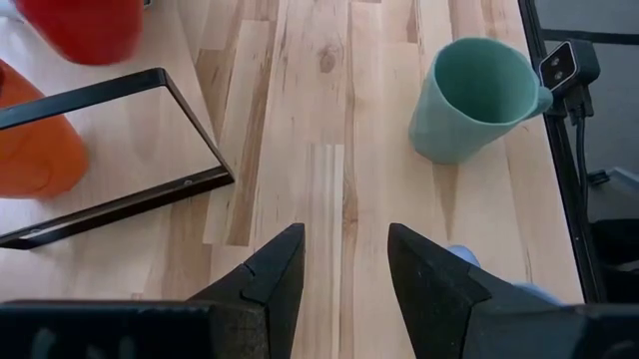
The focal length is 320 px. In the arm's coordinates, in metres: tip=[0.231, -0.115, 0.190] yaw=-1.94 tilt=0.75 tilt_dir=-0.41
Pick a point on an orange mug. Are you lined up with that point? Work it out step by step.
Orange mug: pixel (43, 151)
Where the gripper would land if lowered straight down: (326, 289)
Offset right in the picture ~ -0.211 m
Offset up in the picture ~ 0.087 m
Picture right, in the arm's axes = (cos(yaw), sin(yaw)) = (cos(-1.94), sin(-1.94)) = (-0.361, -0.933)
Picture up, in the arm's axes = (-sin(yaw), cos(yaw)) = (0.933, -0.361)
Move = offset right * picture right + offset up * picture up = -0.211 * (-0.361, -0.933) + 0.087 * (0.933, -0.361) = (0.157, 0.165) m
Target = tip + move = (0.231, -0.115) + (0.157, 0.165) = (0.388, 0.050) m
Distance to move = sqrt(0.157**2 + 0.165**2) = 0.228 m
Lined up (within 0.02 m)? 0.228 >= 0.02, so no
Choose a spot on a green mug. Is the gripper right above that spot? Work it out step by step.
Green mug: pixel (484, 94)
Where the gripper would land if lowered straight down: (326, 289)
Offset right in the picture ~ 0.154 m
Offset up in the picture ~ 0.179 m
Picture right, in the arm's axes = (cos(yaw), sin(yaw)) = (cos(-1.94), sin(-1.94)) = (-0.361, -0.933)
Picture up, in the arm's axes = (-sin(yaw), cos(yaw)) = (0.933, -0.361)
Move = offset right * picture right + offset up * picture up = 0.154 * (-0.361, -0.933) + 0.179 * (0.933, -0.361) = (0.111, -0.208) m
Target = tip + move = (0.231, -0.115) + (0.111, -0.208) = (0.342, -0.323) m
Distance to move = sqrt(0.111**2 + (-0.208)**2) = 0.236 m
Lined up (within 0.02 m)? 0.236 >= 0.02, so no
